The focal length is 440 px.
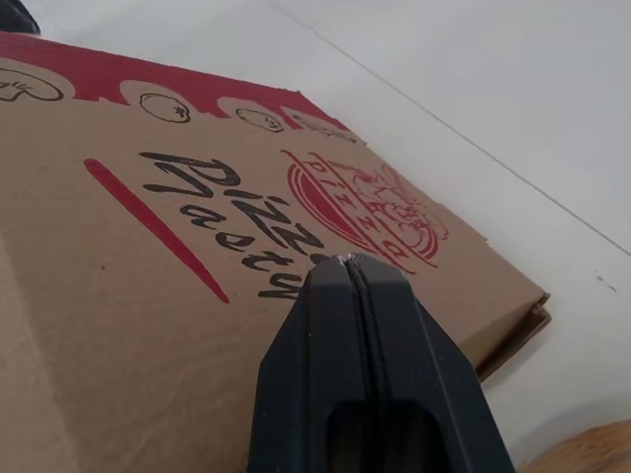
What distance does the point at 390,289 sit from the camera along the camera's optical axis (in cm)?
7.5

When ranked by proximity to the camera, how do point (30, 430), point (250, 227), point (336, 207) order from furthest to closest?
point (336, 207)
point (250, 227)
point (30, 430)

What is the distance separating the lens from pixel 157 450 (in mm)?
69

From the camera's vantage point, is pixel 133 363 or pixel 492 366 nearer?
pixel 133 363

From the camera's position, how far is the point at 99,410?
2.76 inches

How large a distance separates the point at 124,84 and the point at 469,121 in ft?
0.743

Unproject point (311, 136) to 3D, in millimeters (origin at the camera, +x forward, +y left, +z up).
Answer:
(223, 2, 52)

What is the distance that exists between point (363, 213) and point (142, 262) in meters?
0.105

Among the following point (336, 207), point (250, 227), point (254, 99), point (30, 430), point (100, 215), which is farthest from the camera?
point (254, 99)

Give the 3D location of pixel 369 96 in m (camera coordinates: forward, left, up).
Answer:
(0.324, -0.041, 0.106)

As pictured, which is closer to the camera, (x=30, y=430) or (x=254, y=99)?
(x=30, y=430)

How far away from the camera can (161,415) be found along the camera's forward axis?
0.239ft

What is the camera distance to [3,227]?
85 millimetres

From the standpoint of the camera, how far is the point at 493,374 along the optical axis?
20.8 centimetres

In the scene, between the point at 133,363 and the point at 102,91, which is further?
the point at 102,91

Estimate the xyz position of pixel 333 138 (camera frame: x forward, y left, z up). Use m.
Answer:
(0.241, -0.010, 0.055)

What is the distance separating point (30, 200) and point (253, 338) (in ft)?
0.188

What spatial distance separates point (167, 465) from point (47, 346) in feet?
0.095

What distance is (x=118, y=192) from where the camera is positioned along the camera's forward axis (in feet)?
0.356

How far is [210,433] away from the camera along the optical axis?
0.074 meters

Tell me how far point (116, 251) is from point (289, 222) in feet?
0.197

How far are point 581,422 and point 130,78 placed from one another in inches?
9.52

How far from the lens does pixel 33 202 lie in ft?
0.305
